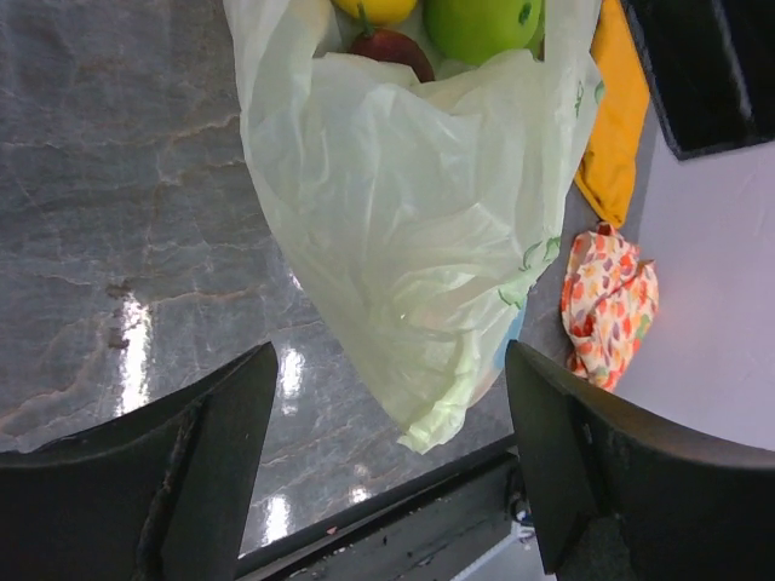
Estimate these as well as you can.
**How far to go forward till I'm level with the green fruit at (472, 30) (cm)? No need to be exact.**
26 cm.

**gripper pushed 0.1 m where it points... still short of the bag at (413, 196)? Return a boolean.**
False

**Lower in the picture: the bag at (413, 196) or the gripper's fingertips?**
The gripper's fingertips.

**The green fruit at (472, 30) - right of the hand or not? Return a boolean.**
True

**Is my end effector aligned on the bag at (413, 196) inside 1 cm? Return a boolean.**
False

